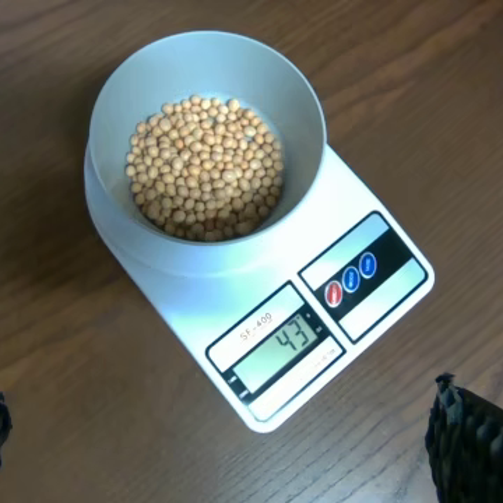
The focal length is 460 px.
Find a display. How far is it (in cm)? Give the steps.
Location: (294, 337)
Opposite edges: (242, 380), (308, 326)
Size in pixels = sqrt((308 - 242)^2 + (380 - 326)^2) = 85 px
Actual size ≈ 5.1 cm
Depth = focal length * actual size / size in pixels = 460 * 5.1 / 85 = 27.6 cm
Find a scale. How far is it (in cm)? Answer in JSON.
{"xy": [278, 301], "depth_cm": 27.3}
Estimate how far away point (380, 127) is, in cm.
32.7
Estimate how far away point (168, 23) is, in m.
0.342
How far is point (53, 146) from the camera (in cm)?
31.4
